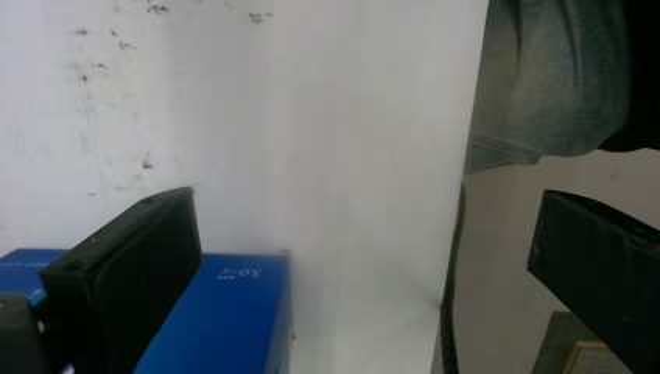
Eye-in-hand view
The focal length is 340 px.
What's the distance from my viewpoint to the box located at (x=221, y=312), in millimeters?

approximately 233mm

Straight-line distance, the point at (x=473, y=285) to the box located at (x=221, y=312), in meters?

approximately 0.996m

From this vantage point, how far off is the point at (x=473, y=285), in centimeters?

approximately 105.2cm

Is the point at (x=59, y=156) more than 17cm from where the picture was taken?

yes

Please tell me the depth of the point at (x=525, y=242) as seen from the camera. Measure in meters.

approximately 1.003m

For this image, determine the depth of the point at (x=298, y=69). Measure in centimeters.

approximately 24.9cm

